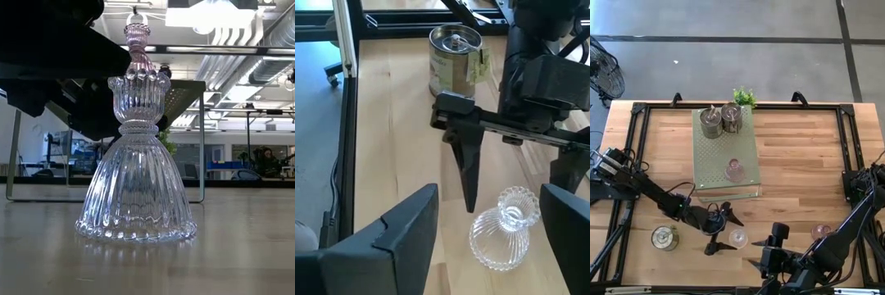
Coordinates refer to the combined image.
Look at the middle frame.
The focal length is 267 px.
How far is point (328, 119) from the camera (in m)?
1.42
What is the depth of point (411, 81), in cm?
45.2
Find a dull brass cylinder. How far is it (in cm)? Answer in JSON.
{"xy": [455, 60], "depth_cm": 36.8}
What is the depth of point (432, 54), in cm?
38.2
